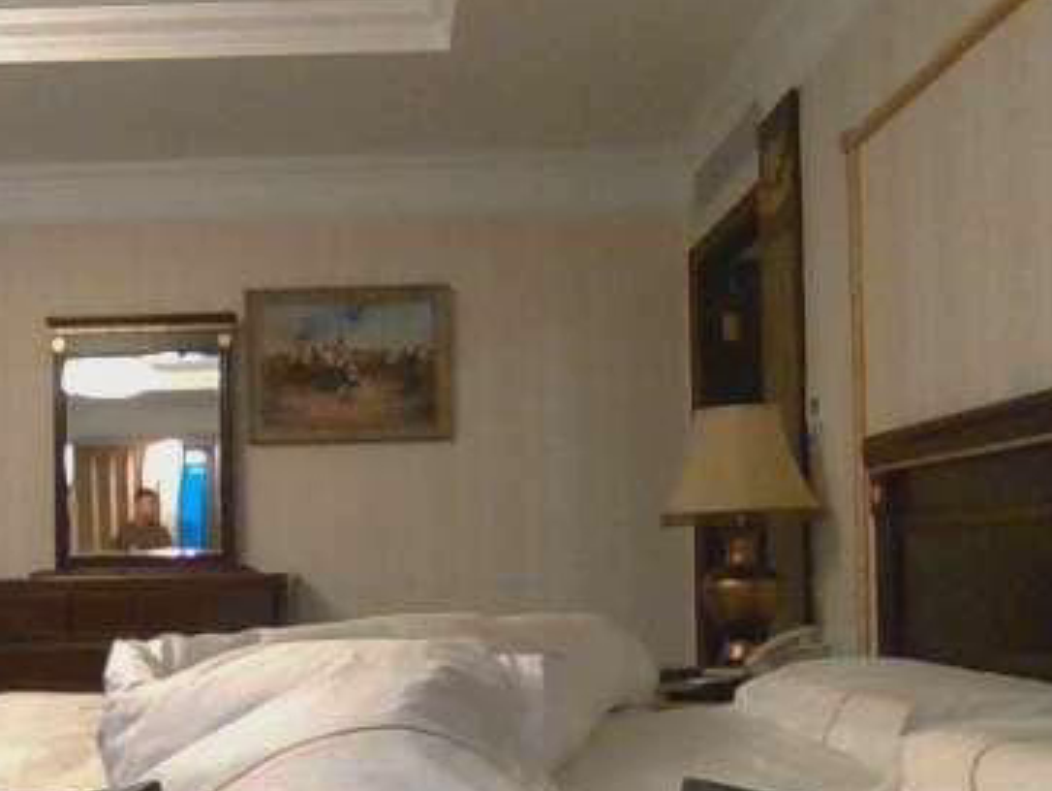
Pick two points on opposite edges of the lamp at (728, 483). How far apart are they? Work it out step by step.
Physical size: about 53.7 cm
Endpoints: (698, 408), (775, 600)
Size in the image = sqrt((775 - 698)^2 + (600 - 408)^2) = 207 px
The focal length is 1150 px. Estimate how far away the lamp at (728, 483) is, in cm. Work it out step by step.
Depth = focal length * physical size / size in the image = 1150 * 53.7 / 207 = 298.3 cm
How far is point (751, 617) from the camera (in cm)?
295.9
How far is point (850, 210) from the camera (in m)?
2.777
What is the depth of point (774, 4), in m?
3.112
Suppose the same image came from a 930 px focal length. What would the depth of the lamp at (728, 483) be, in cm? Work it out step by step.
Depth = focal length * physical size / size in the image = 930 * 53.7 / 207 = 241.3 cm
